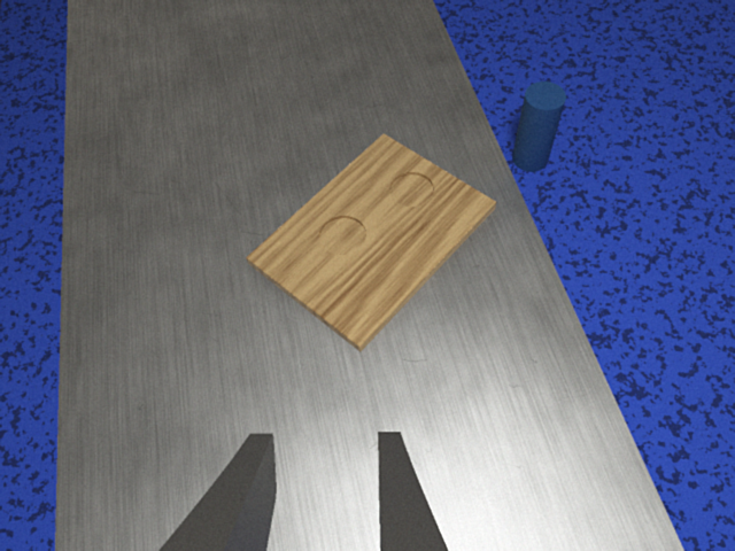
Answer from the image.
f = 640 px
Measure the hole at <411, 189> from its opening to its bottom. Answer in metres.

approx. 0.003 m

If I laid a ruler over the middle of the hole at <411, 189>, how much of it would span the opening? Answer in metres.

approx. 0.033 m

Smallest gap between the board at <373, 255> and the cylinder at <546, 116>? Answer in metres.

approx. 0.042 m

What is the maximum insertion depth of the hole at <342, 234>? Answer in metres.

approx. 0.003 m

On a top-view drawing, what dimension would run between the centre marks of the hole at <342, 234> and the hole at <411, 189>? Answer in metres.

approx. 0.064 m

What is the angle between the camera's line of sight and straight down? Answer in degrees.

approx. 31 deg

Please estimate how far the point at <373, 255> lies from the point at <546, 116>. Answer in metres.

approx. 0.151 m

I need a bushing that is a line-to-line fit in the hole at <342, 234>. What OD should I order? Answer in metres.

approx. 0.034 m

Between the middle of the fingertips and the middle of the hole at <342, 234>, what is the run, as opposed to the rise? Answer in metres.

approx. 0.221 m

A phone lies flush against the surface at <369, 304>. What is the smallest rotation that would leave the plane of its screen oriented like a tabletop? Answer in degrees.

approx. 0 deg

